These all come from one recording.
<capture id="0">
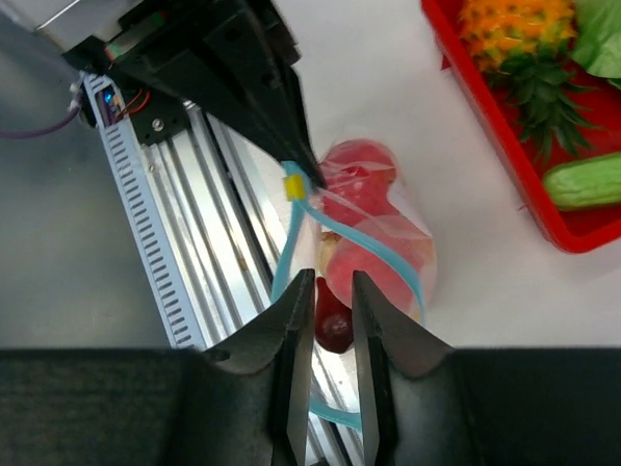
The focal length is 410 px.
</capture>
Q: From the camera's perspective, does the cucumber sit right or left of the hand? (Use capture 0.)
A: Right.
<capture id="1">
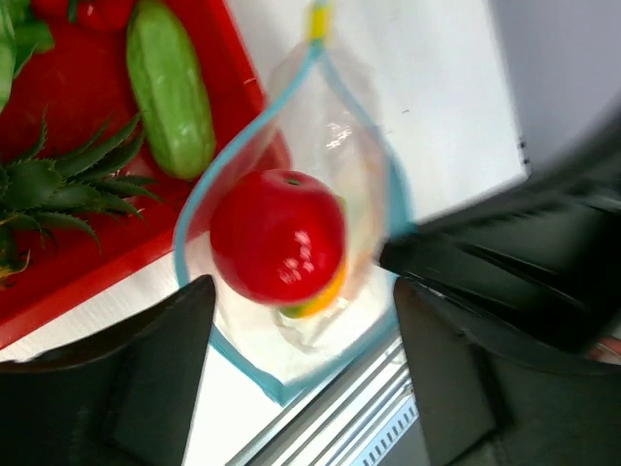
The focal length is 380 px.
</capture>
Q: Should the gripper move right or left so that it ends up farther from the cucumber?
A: Right.
